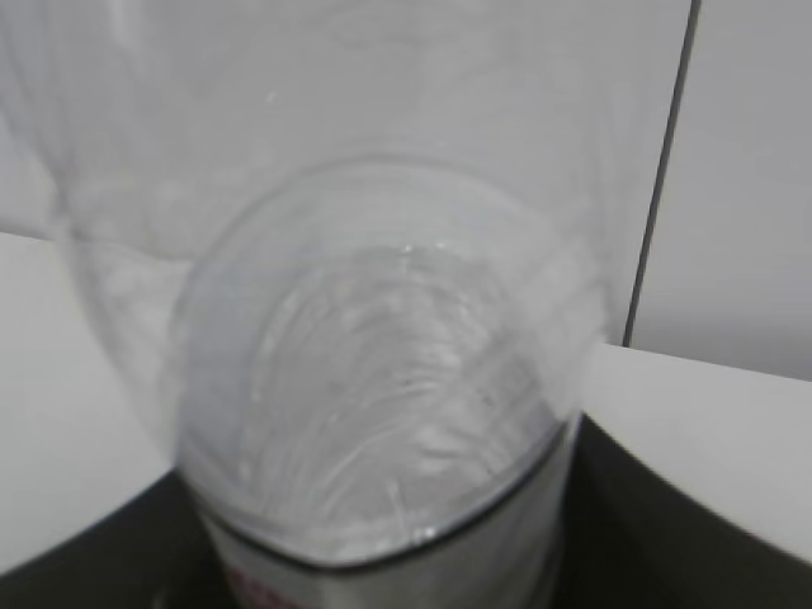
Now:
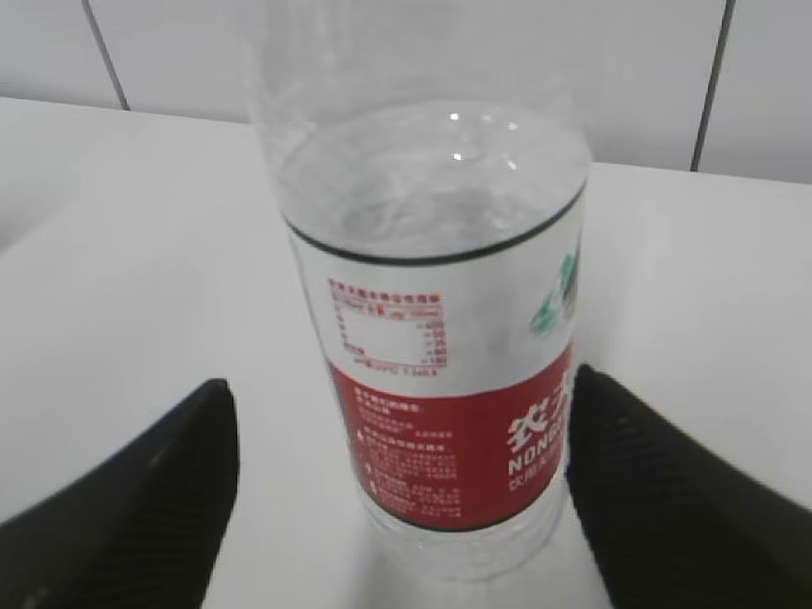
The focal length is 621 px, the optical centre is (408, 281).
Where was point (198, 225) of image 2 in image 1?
[115, 400]
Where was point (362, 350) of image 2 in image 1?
out of view
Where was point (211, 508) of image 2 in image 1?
on the gripper
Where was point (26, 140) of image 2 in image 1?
out of view
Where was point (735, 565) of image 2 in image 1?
on the gripper
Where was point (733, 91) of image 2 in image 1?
[662, 275]
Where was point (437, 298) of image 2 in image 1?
out of view
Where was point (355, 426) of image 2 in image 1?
out of view
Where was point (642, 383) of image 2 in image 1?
out of view
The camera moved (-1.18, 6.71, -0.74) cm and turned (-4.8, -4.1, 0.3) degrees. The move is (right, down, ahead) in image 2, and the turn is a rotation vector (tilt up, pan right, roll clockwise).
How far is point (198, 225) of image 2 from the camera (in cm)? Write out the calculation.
Same point in image 1: (115, 400)
Lens distortion: small
Corrected for the turn = (115, 400) rotated by (4.8, 4.1, -0.3) degrees = (171, 345)
Shift in y = 345 - 225 = 120 px
Pixels from centre = 345 - 281 = 64 px
Depth = (focal length * move down - pixels from centre * move ahead) / shift = (621 * 6.71 - 64 * (-0.74)) / 120 = (4166.91 - (-47.36)) / 120 = 4214.27 / 120 = 35.1 cm
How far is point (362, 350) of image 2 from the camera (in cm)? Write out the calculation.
Same point in image 1: out of view, so can't triangulate
Estimated depth ~ 12.8 cm
